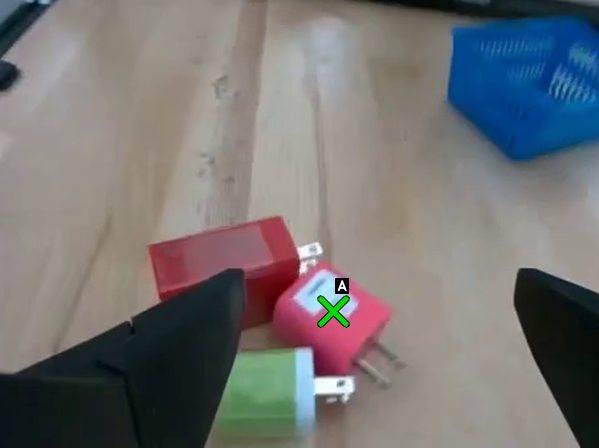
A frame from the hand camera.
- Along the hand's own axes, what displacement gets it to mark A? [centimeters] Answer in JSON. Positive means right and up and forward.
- {"right_cm": -1.3, "up_cm": -4.1, "forward_cm": 5.0}
